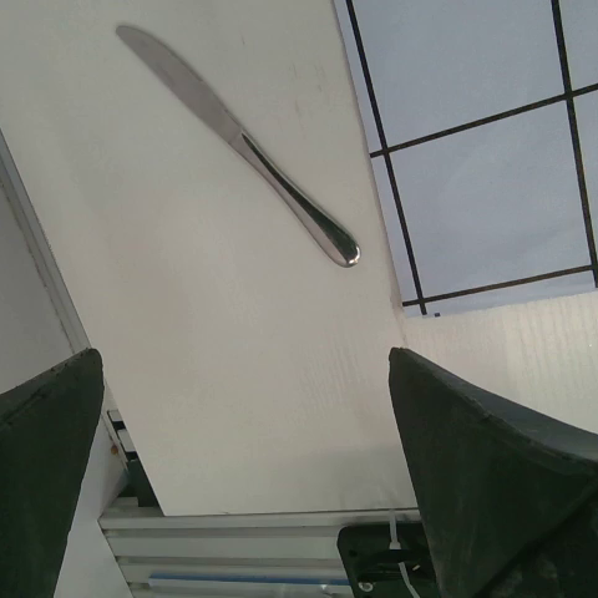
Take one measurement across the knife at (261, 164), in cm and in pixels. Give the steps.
Actual span: about 18.6 cm
Edge pixels: (130, 26), (355, 262)
Span in the image = sqrt((355 - 130)^2 + (262 - 26)^2) = 326 px
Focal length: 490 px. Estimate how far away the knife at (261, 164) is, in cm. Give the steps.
Depth = focal length * actual span / span in the image = 490 * 18.6 / 326 = 28.0 cm
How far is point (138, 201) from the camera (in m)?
0.308
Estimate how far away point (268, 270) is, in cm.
29.5
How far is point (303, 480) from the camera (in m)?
0.339
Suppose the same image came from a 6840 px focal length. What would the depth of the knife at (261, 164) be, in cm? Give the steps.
Depth = focal length * actual span / span in the image = 6840 * 18.6 / 326 = 390.3 cm
